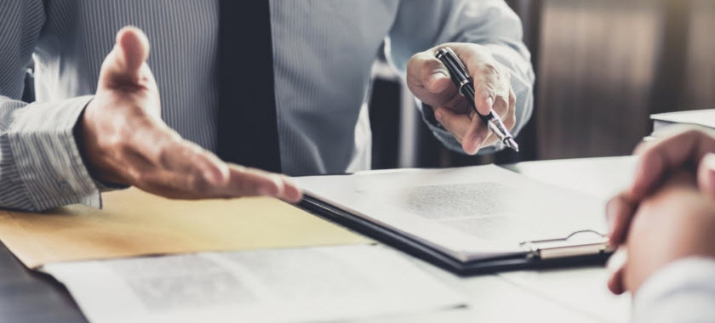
[request] Is the breadth of the shirt cuff near (52, 155) smaller than 43 millimeters? Return a boolean.
[reply] False
[request] The clipboard near (437, 257) — real length? Answer in a sentence.
[reply] I make the clipboard near (437, 257) about 267 millimeters.
[request] Give an estimate of the distance between the clipboard near (437, 257) and the shirt cuff near (52, 155). Tell me briefly.
[reply] About 380 millimeters apart.
